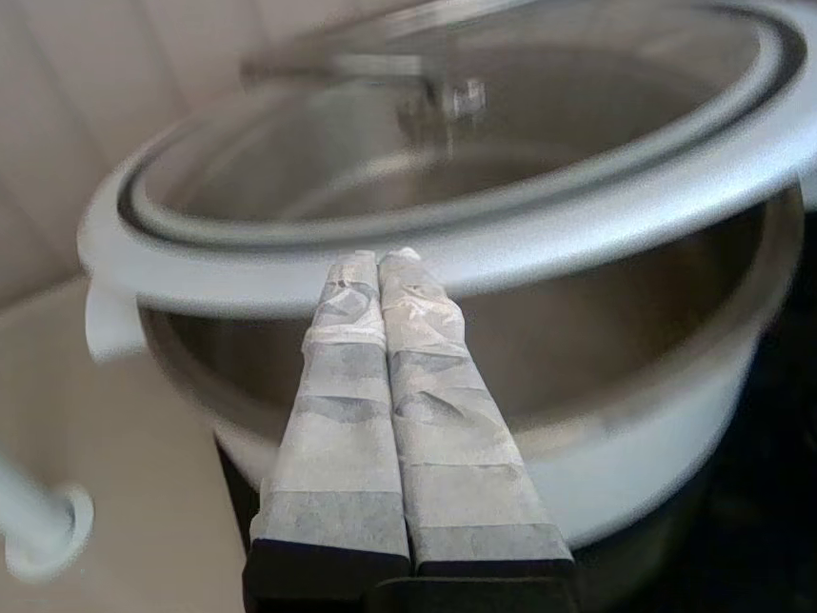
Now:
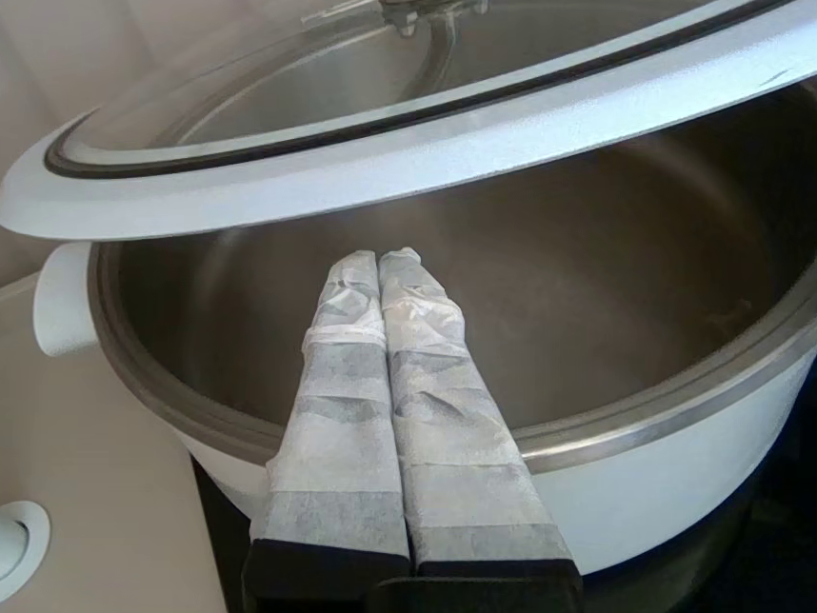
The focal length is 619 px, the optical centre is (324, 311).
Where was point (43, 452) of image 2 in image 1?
[84, 445]
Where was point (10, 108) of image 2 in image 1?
[53, 131]
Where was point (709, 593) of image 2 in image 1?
[676, 572]
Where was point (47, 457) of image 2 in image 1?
[88, 449]
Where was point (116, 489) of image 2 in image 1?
[153, 479]
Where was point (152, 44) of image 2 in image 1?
[183, 72]
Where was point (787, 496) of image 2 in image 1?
[747, 489]
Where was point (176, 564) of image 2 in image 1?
[208, 545]
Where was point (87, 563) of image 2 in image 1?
[128, 543]
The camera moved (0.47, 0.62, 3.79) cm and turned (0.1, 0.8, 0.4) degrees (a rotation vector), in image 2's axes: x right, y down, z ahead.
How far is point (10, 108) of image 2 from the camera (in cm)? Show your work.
Same point in image 1: (53, 131)
Lens distortion: small
Corrected for the turn = (53, 131) rotated by (-0.1, -0.8, -0.4) degrees = (42, 133)
Disparity in x = 42 − 10 = 32 px
Pixels from centre = 42 − 324 = -282 px
Depth = (focal length × move right − pixels from centre × move ahead) / disparity = (619 × 0.47 − (-282) × 3.79) / 32 = (290.93 − (-1068.78)) / 32 = 1359.71 / 32 = 42.5 cm
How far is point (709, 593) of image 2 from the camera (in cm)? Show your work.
Same point in image 1: (676, 572)
Lens distortion: small
Corrected for the turn = (676, 572) rotated by (-0.1, -0.8, -0.4) degrees = (667, 569)
Disparity in x = 667 − 709 = -42 px
Pixels from centre = 667 − 324 = 343 px
Depth = (focal length × move right − pixels from centre × move ahead) / disparity = (619 × 0.47 − 343 × 3.79) / (-42) = (290.93 − 1299.97) / (-42) = -1009.04 / (-42) = 24.0 cm
